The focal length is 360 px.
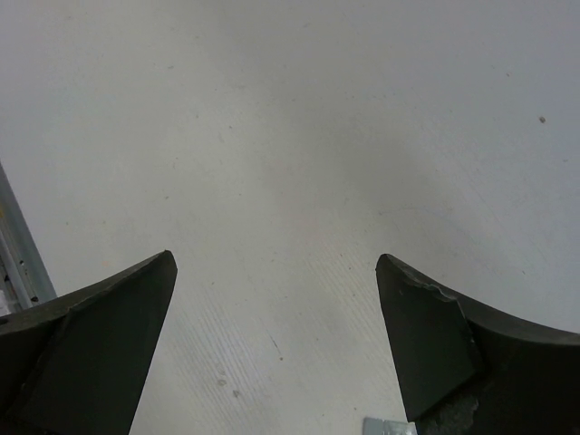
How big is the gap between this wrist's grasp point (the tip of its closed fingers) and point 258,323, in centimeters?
17.9

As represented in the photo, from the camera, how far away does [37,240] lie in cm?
34.4

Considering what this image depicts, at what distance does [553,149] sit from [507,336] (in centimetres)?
34.3

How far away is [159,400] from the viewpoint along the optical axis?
0.30 meters

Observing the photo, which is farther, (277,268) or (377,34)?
(377,34)

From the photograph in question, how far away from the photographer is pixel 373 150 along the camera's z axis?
339mm

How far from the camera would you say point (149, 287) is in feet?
0.40

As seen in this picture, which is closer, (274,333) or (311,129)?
(274,333)

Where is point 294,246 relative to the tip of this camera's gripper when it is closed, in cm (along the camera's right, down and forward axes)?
(1.0, 0.5, 17.5)

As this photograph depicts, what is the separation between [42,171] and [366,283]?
0.34 meters

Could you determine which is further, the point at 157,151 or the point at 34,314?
the point at 157,151

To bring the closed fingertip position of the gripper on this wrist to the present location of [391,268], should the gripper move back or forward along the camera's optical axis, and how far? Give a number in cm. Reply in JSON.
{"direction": "back", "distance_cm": 1.8}

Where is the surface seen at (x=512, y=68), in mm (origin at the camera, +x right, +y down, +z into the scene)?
(220, -153, 347)

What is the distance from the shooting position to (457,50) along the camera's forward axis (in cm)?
35.6

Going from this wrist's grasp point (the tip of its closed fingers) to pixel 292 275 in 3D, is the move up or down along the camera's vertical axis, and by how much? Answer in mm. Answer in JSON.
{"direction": "down", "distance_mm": 31}

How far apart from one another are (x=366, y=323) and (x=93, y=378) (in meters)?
0.25

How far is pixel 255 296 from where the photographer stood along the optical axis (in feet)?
1.04

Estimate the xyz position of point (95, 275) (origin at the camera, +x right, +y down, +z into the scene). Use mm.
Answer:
(-184, 50, 332)

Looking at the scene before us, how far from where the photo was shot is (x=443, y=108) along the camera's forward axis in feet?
1.13

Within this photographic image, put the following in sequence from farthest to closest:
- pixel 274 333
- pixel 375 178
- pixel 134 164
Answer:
pixel 134 164
pixel 375 178
pixel 274 333

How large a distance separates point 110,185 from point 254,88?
0.17m

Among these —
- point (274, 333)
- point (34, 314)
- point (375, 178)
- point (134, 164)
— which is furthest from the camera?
point (134, 164)

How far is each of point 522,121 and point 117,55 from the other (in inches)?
16.64

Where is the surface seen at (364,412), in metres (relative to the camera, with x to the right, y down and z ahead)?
(0.061, 0.156, 0.290)

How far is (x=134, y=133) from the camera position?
1.187ft

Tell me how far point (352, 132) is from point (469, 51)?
148 millimetres

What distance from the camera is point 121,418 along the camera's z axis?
10.4 centimetres
